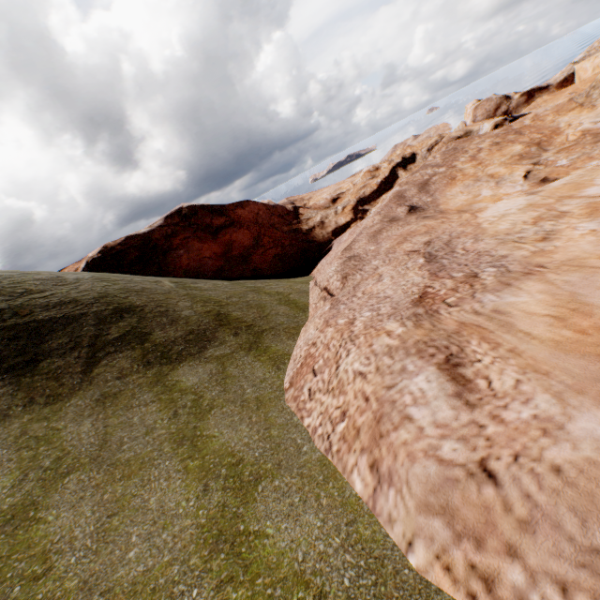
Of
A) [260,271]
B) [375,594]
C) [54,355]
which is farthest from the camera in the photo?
[260,271]

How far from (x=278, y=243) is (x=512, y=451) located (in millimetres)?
26073

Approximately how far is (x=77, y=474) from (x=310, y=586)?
18.8ft

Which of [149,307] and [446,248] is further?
[149,307]

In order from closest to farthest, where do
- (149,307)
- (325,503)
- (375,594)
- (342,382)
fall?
(375,594) → (325,503) → (342,382) → (149,307)

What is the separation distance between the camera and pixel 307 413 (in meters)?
6.92

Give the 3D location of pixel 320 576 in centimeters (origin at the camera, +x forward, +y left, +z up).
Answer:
(368, -25, -339)

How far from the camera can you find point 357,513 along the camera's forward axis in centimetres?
438

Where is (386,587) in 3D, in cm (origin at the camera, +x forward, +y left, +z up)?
(340, -98, -325)

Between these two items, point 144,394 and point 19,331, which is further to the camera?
point 19,331

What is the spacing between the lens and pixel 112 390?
9188 millimetres

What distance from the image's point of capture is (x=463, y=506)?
11.8 ft

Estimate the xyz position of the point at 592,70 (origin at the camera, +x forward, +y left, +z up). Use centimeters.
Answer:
(4206, -4095, 3214)

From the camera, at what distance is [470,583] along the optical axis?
3203 mm

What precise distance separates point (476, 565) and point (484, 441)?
1375mm

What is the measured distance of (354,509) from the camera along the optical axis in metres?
4.45

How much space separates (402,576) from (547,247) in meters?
8.43

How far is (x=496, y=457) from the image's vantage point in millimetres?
3783

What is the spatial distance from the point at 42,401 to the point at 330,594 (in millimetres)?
9575

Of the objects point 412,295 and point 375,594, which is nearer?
point 375,594

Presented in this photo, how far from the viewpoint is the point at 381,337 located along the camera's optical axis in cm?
664

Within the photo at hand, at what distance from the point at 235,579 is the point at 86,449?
535 centimetres

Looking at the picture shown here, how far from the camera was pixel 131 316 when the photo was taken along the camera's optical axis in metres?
12.4
